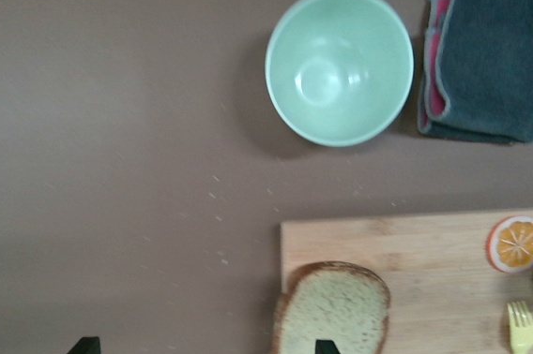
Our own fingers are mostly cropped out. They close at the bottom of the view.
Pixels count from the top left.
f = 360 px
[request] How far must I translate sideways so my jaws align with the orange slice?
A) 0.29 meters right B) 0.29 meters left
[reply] A
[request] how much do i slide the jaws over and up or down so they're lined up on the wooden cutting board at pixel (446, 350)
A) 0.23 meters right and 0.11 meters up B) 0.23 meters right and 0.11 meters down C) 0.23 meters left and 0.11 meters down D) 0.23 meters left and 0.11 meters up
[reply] B
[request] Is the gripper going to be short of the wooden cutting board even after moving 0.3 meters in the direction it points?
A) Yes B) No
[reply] B
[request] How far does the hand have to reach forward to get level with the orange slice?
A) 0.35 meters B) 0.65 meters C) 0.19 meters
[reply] C
